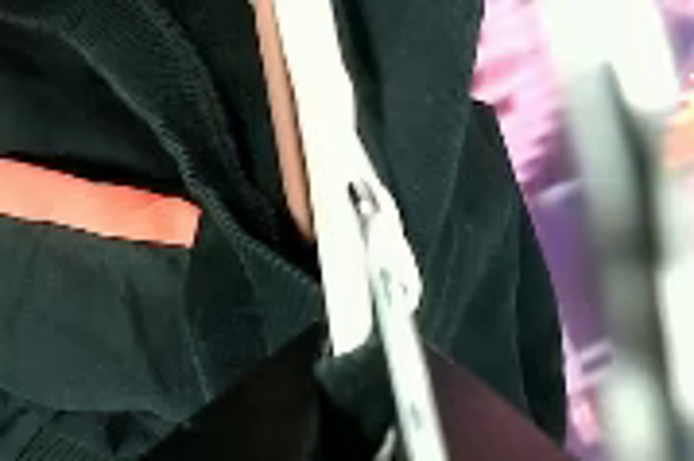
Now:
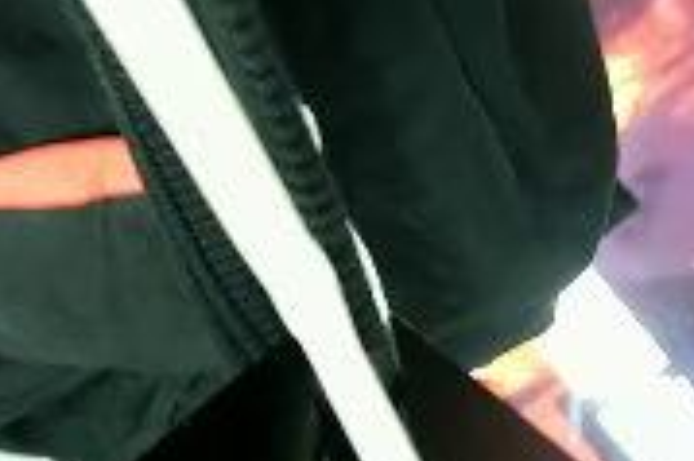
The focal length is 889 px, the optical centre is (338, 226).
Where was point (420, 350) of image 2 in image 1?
on the gripper
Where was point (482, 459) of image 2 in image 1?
on the gripper
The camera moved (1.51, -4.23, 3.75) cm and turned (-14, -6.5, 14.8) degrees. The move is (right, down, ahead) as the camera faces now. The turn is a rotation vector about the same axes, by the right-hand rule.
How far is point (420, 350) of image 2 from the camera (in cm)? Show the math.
In image 1: it moves with the camera, so can't triangulate
Depth by eye ≈ 15.2 cm
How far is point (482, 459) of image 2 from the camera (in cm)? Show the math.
In image 1: it moves with the camera, so can't triangulate
Depth by eye ≈ 11.1 cm
